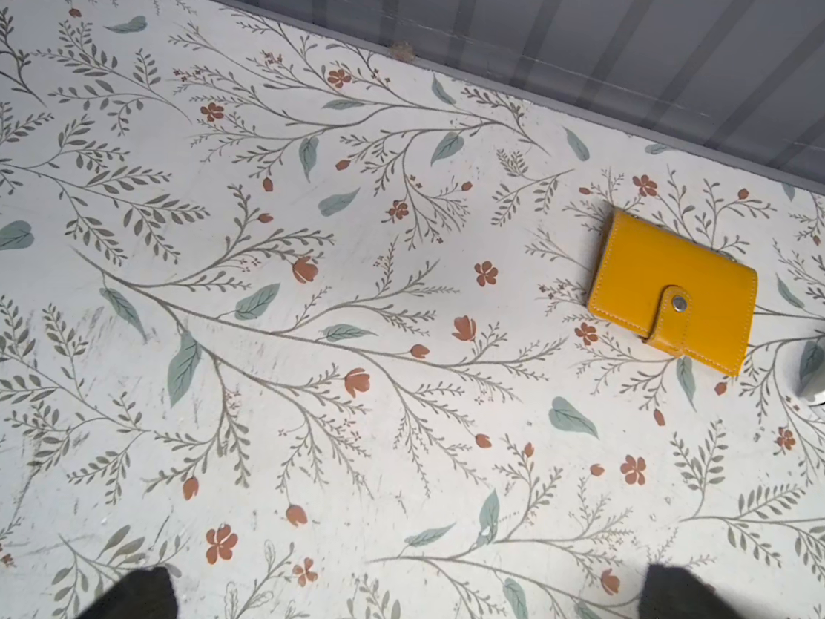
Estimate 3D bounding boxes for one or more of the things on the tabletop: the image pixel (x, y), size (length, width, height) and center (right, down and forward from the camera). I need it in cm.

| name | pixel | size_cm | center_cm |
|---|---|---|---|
| yellow wallet | [683, 297] | [10.3, 7.3, 2.0] | [16.9, -0.7, 33.4] |

